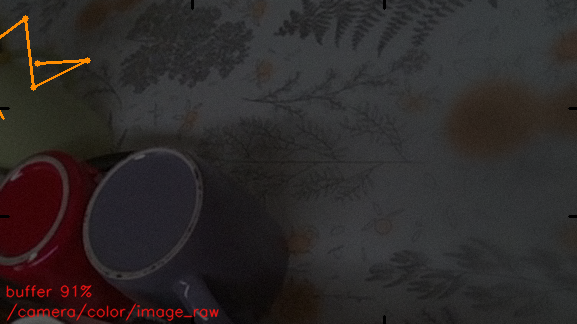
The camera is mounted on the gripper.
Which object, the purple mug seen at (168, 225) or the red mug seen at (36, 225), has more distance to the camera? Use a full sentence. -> In this photo, of the purple mug seen at (168, 225) and the red mug seen at (36, 225), the more distant one is the red mug.
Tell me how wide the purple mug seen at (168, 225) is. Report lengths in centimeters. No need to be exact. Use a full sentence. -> The span of the purple mug seen at (168, 225) from edge to edge is 8 cm.
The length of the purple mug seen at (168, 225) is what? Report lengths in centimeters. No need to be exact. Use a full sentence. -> The physical length of the purple mug seen at (168, 225) comes to roughly 11 cm.
